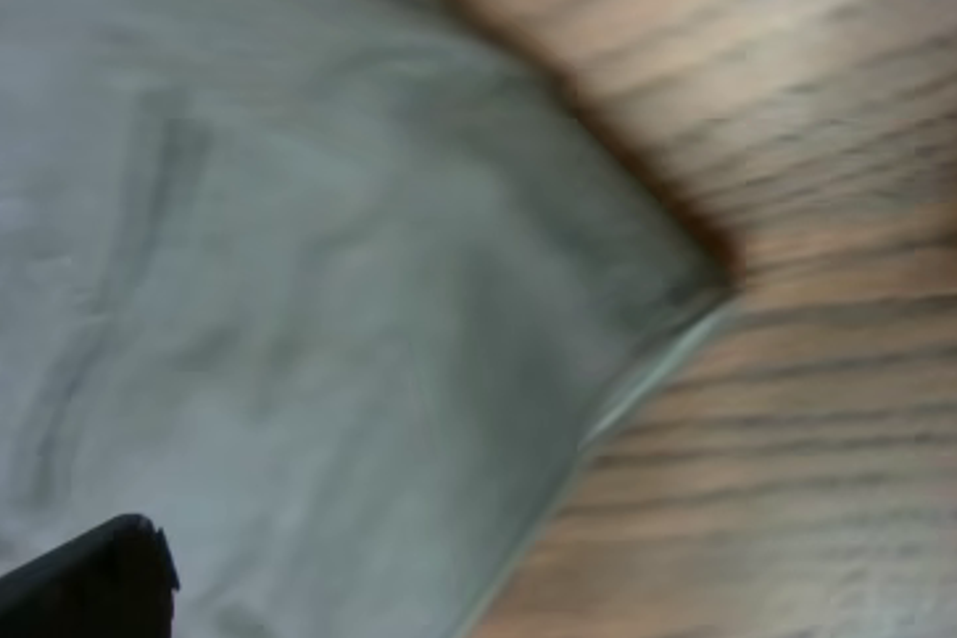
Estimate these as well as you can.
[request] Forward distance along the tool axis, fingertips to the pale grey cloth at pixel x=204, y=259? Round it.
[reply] 0.09 m forward.
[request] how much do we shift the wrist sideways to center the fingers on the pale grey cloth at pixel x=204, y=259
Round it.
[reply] 0.08 m to the left, roughly.
